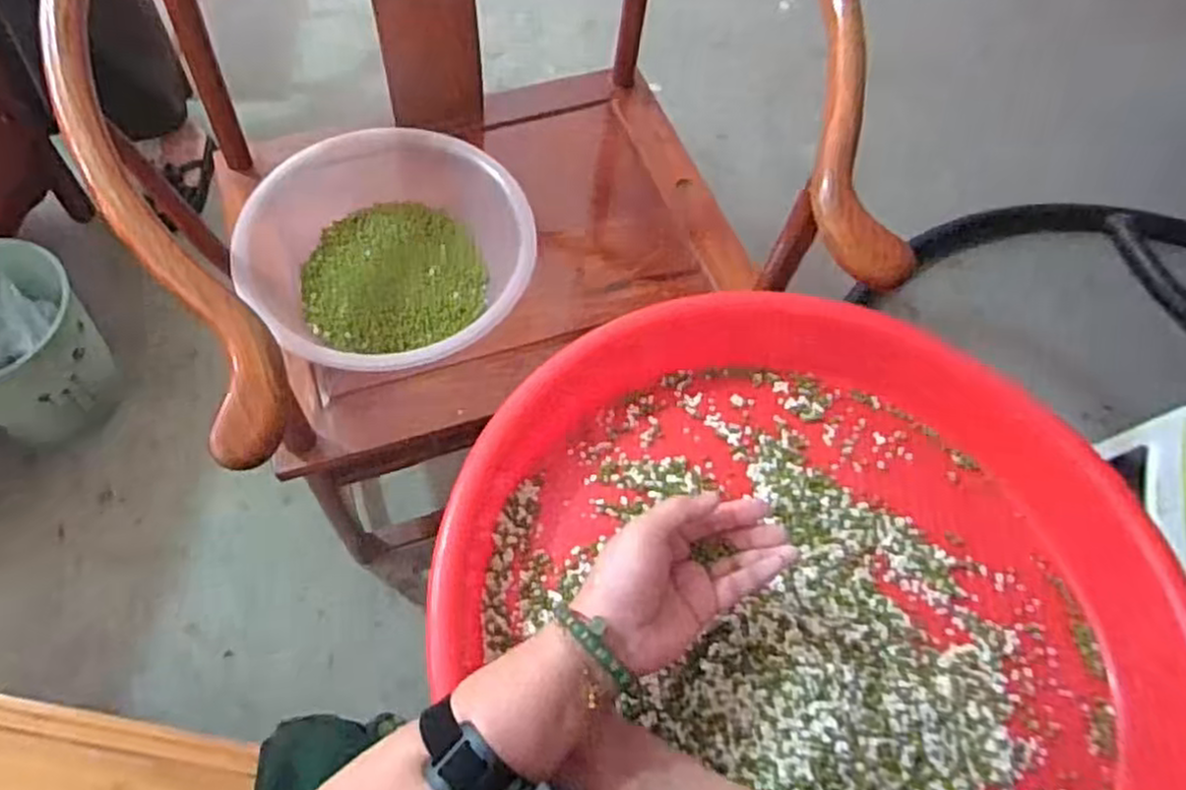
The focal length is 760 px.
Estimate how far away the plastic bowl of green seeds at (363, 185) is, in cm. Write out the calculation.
Edge pixels: (230, 251), (537, 251)
Actual span ≈ 33.0 cm
Span in pixels = 537 − 230 = 307 px
Distance = focal length × actual span / span in pixels = 760 × 33.0 / 307 = 81.7 cm
